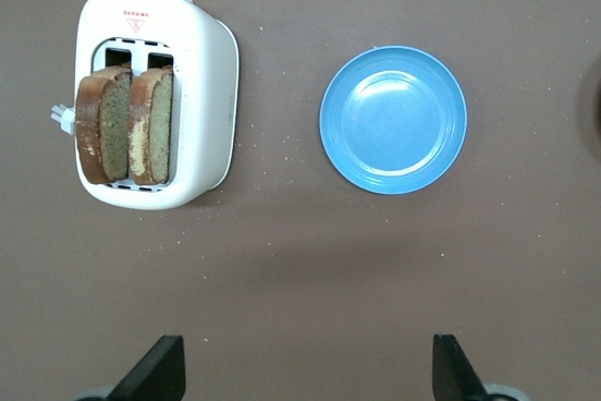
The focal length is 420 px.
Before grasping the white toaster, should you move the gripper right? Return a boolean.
false

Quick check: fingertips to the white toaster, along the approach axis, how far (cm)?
28.8 cm

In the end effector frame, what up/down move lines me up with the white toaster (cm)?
up: 11.6 cm

